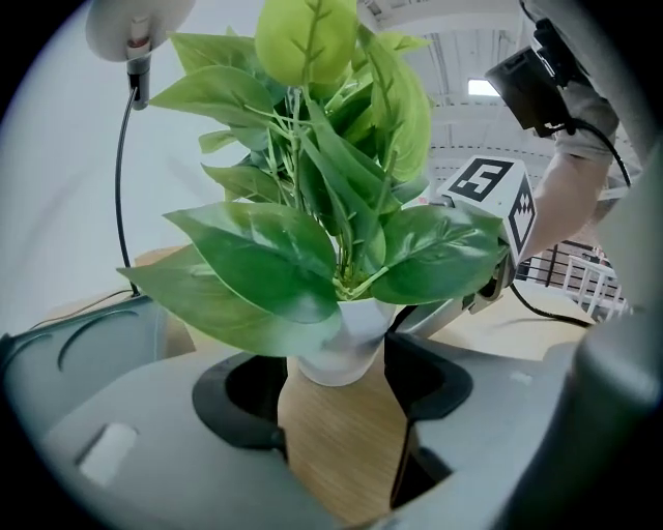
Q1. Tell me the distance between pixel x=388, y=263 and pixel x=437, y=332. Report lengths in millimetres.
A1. Roughly 171 mm in a straight line.

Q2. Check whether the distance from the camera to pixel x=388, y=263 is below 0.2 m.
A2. Yes

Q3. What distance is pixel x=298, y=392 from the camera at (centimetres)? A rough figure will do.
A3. 11 cm.

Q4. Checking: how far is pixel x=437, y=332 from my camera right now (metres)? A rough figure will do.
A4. Approximately 0.17 m.

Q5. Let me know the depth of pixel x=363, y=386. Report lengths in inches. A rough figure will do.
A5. Estimated at 5 in.

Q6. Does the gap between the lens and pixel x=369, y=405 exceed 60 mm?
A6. Yes

